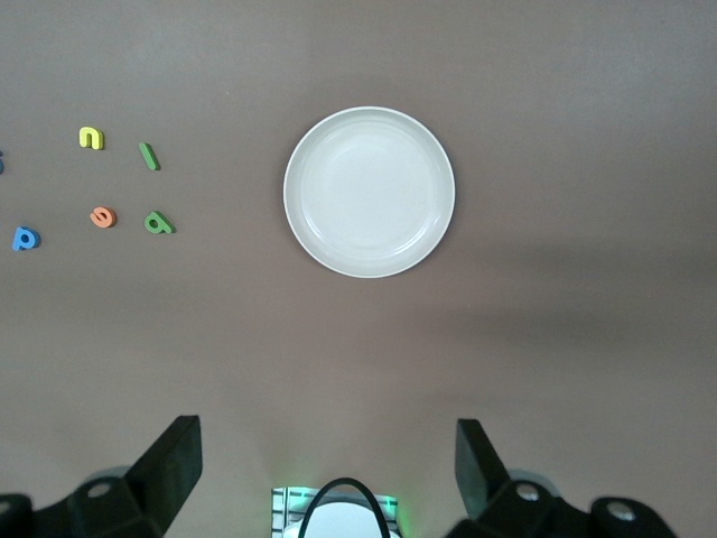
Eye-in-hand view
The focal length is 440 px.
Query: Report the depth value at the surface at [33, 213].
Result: 54.2 cm
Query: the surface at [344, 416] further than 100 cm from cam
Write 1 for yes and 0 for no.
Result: 0
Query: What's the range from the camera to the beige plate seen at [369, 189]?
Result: 51.8 cm
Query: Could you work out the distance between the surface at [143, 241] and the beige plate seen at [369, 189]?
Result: 29.4 cm
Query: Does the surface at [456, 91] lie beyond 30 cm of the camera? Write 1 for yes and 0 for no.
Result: 1
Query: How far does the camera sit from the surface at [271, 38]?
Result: 47.3 cm
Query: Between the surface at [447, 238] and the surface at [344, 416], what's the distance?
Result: 28.8 cm
